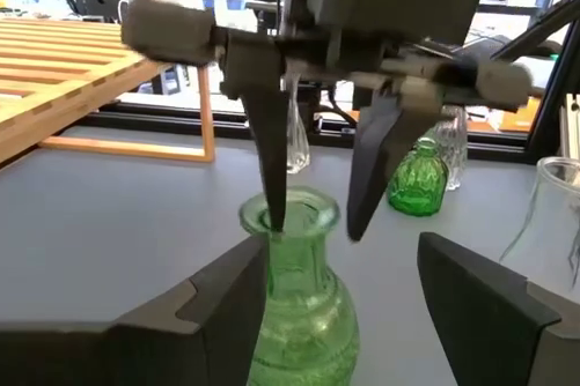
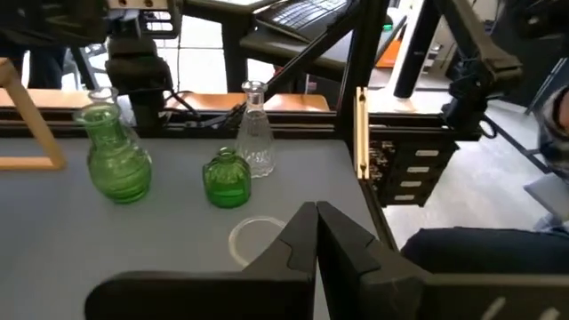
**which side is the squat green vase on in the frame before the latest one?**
right

